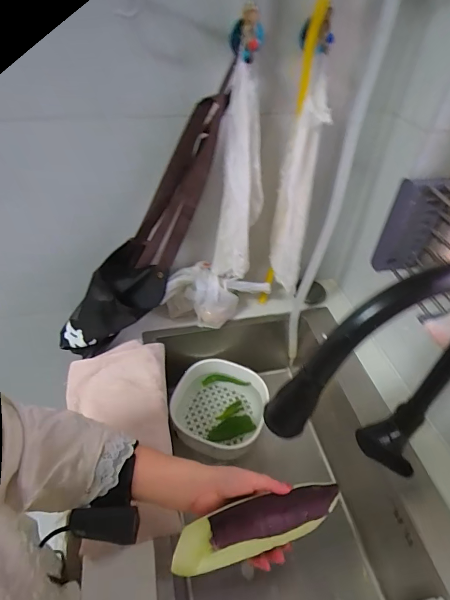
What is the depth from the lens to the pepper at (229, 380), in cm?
81.4
